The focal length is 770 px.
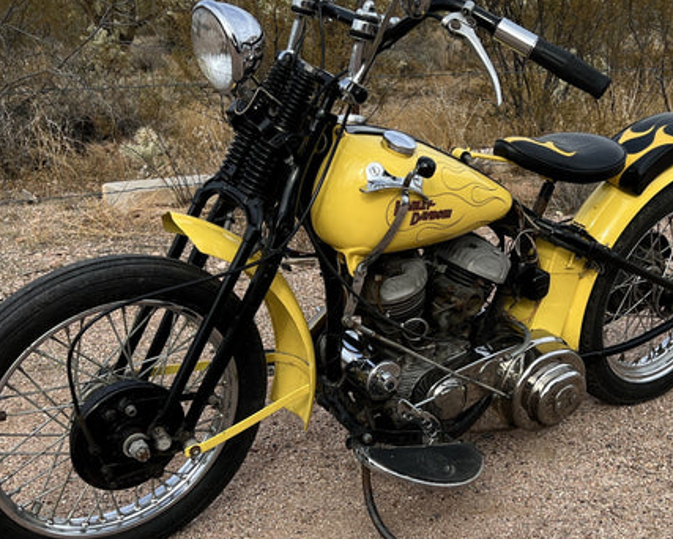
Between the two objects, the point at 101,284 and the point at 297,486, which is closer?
the point at 101,284

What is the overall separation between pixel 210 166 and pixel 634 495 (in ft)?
13.3

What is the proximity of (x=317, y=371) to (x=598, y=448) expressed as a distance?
1097mm

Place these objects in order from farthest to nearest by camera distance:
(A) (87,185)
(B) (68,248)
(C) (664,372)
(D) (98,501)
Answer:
(A) (87,185) > (B) (68,248) > (C) (664,372) > (D) (98,501)

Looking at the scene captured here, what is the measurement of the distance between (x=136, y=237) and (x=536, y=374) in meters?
3.07

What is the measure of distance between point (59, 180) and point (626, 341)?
461 centimetres

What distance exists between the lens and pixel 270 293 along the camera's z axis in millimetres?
2167

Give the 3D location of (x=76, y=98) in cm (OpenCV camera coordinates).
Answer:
(-231, -152, 687)

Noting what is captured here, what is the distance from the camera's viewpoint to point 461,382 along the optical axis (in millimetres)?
2357

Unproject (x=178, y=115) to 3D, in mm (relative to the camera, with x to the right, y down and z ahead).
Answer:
(-1424, -1391, 6966)

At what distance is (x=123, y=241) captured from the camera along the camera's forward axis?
15.5ft

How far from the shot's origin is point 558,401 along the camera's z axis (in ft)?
8.05

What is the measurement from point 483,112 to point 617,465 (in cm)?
489

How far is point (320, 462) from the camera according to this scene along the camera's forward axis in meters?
2.67

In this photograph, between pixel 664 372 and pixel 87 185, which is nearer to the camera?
pixel 664 372

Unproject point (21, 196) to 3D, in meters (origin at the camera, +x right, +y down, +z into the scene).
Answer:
(-2.27, -0.53, 5.61)

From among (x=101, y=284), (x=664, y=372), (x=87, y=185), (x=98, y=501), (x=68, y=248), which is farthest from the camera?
(x=87, y=185)

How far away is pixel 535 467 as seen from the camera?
8.64 feet

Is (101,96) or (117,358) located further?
(101,96)

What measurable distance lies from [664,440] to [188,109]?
520 cm

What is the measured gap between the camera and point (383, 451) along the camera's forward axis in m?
2.26

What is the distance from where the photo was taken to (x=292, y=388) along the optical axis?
230 cm

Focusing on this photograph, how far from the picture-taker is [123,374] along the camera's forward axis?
7.10 feet
